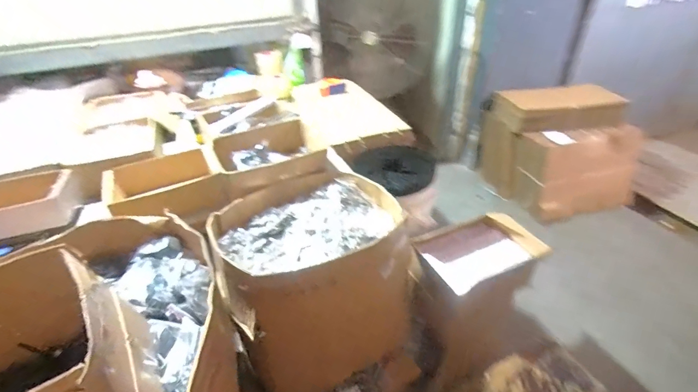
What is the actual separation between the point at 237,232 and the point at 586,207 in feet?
7.19

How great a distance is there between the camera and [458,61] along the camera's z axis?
2426 millimetres

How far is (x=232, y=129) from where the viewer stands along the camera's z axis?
1.37 m

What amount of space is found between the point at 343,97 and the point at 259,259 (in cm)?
99.6

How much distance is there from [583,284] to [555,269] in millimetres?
197

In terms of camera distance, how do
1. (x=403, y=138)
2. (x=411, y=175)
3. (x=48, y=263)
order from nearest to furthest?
1. (x=48, y=263)
2. (x=411, y=175)
3. (x=403, y=138)

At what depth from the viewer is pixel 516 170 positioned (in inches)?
89.75

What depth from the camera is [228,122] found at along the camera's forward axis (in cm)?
136.2

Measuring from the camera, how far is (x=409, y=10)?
8.077 ft

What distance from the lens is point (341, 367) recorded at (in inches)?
38.00

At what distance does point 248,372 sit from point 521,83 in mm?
2489

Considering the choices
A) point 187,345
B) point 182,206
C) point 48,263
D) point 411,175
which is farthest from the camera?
point 411,175

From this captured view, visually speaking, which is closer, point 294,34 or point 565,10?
point 294,34

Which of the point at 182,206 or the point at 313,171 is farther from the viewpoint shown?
the point at 313,171

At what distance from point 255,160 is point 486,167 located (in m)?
1.81

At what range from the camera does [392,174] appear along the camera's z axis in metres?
1.11

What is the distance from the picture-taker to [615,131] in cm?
196.9

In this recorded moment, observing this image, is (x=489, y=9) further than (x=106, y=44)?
Yes

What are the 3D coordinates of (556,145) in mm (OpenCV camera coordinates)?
(1232, -300, 2082)

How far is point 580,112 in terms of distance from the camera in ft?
6.44

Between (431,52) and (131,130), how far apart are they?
6.489 feet

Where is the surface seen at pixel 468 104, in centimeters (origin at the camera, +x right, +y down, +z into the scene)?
(84.8, -65.4, 248.9)

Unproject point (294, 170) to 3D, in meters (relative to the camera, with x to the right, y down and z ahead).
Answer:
(-0.170, -0.079, 1.094)
